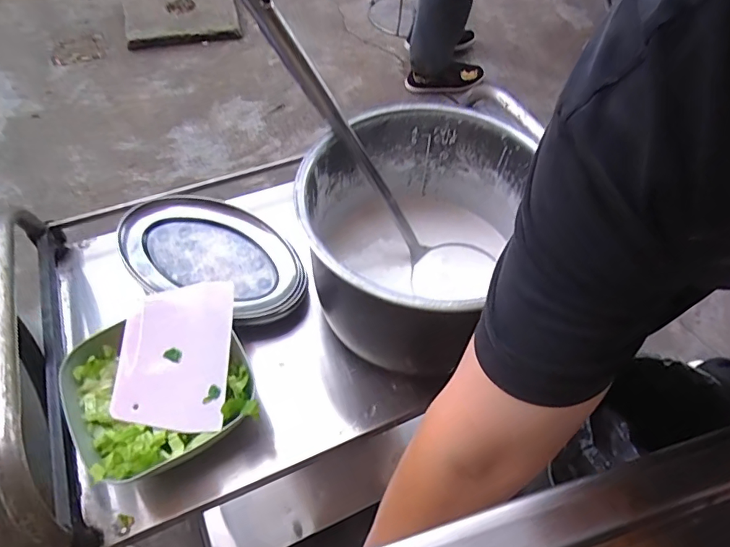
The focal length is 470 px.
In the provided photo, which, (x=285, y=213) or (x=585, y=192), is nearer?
(x=585, y=192)

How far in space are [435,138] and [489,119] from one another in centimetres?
6.0

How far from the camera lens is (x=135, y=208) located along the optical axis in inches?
20.75

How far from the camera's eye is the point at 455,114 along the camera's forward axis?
46.0 cm

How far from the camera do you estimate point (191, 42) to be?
65.57 inches

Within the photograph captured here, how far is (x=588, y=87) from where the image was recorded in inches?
7.91

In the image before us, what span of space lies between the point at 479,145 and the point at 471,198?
6.4cm

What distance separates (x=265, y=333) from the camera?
47.8cm

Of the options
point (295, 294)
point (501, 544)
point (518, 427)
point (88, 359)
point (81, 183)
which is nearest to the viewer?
point (501, 544)

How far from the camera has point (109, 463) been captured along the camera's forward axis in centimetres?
37.1

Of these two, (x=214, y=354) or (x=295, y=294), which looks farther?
(x=295, y=294)

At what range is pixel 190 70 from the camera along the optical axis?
1.655 metres

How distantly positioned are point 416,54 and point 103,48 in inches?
44.27

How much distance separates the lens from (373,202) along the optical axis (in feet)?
1.748

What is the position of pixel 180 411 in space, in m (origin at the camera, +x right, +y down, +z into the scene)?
(-0.152, 0.114, 0.391)

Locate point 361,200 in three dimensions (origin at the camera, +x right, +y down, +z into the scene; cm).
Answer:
(-0.4, -8.0, 52.2)

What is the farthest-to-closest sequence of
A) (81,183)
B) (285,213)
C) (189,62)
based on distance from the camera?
1. (189,62)
2. (81,183)
3. (285,213)

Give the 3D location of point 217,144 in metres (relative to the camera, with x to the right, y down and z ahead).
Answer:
(-0.437, -0.382, 1.400)

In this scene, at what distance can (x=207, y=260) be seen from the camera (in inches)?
20.25

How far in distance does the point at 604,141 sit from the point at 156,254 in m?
0.451

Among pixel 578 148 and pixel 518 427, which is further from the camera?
pixel 518 427

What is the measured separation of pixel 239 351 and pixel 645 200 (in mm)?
339

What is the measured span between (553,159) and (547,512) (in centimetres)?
15.9
